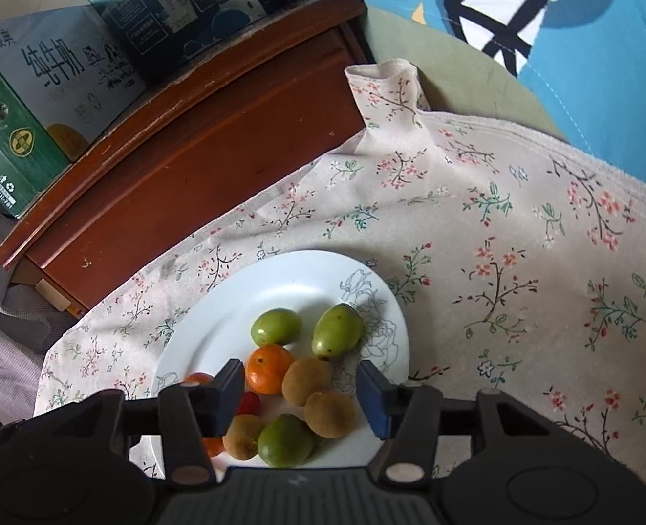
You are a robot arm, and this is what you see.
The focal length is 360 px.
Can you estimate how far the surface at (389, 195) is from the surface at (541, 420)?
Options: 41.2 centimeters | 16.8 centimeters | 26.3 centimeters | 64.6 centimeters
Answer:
26.3 centimeters
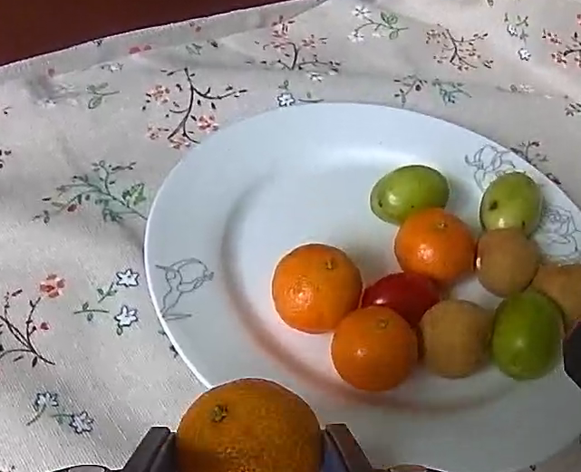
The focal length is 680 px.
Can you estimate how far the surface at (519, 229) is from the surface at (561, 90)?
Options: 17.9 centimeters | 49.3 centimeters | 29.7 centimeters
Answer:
17.9 centimeters
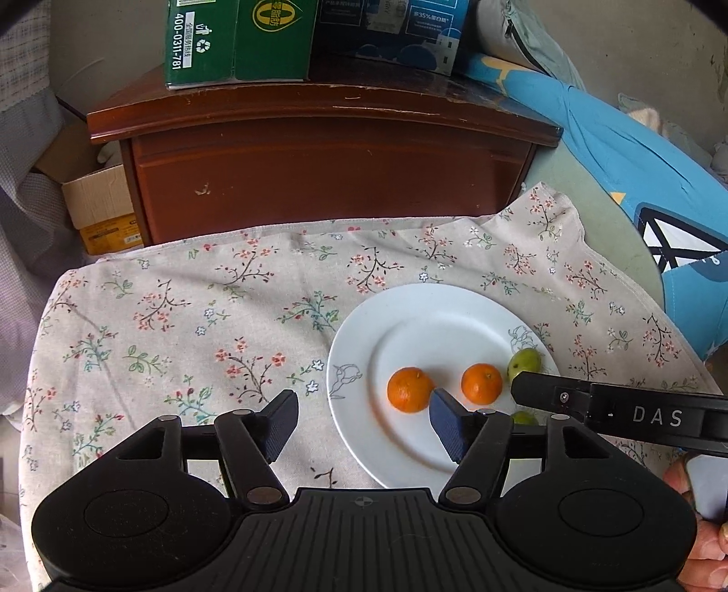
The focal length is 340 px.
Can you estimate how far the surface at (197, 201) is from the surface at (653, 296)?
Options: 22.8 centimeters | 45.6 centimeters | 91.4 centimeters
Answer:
45.6 centimeters
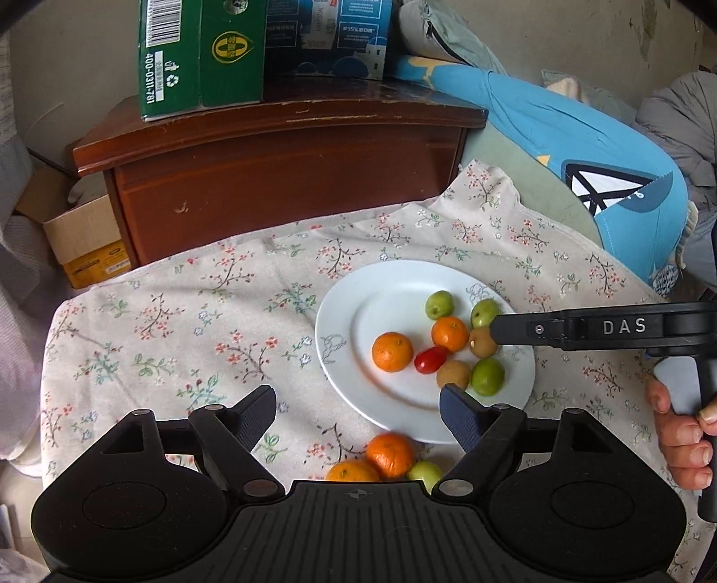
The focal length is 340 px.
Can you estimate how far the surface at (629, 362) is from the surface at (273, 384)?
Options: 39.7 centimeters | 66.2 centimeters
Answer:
39.7 centimeters
